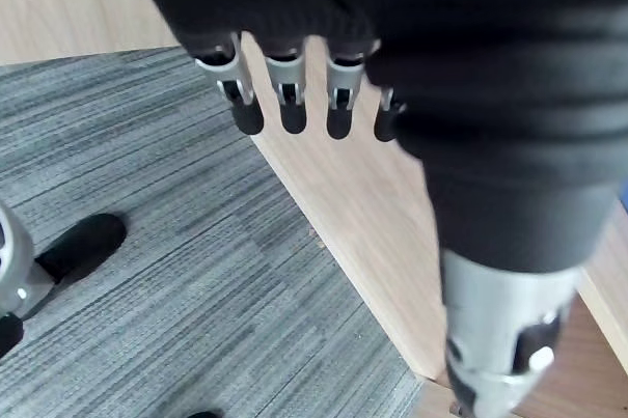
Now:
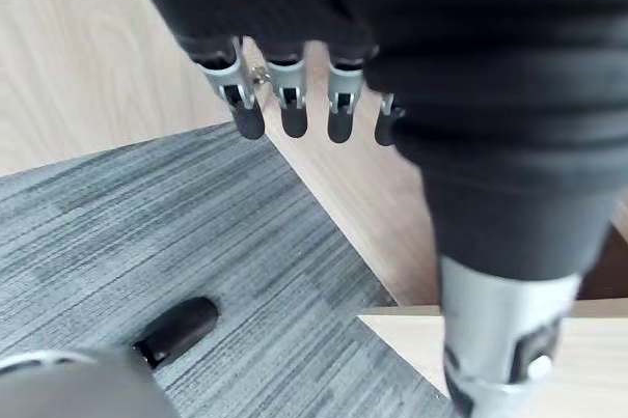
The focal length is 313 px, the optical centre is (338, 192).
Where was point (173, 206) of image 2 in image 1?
[91, 134]
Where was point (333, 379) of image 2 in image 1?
[256, 315]
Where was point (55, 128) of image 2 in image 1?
out of view
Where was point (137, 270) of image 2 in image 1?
[47, 195]
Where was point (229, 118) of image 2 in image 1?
[157, 45]
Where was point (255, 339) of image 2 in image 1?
[176, 274]
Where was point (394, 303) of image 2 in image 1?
[327, 250]
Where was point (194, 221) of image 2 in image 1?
[114, 151]
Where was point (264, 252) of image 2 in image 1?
[191, 190]
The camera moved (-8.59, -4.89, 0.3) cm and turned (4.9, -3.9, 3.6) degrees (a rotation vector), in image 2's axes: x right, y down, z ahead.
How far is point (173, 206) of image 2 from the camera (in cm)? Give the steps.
Match in image 1: (91, 134)
Lens distortion: small
With the camera's turn undone = (91, 134) rotated by (-4.9, 3.9, -3.6) degrees = (124, 177)
Parallax in x = 124 - 173 = -49 px
Pixels from centre = 124 - 338 = -214 px
Depth = (focal length × move right - pixels from centre × move ahead) / parallax = (313 × (-8.59) - (-214) × 0.3) / (-49) = (-2688.67 - (-64.2)) / (-49) = -2624.47 / (-49) = 53.6 cm
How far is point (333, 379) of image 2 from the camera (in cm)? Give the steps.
Match in image 1: (256, 315)
Lens distortion: small
With the camera's turn undone = (256, 315) rotated by (-4.9, 3.9, -3.6) degrees = (285, 349)
Parallax in x = 285 - 333 = -48 px
Pixels from centre = 285 - 338 = -53 px
Depth = (focal length × move right - pixels from centre × move ahead) / parallax = (313 × (-8.59) - (-53) × 0.3) / (-48) = (-2688.67 - (-15.9)) / (-48) = -2672.77 / (-48) = 55.7 cm
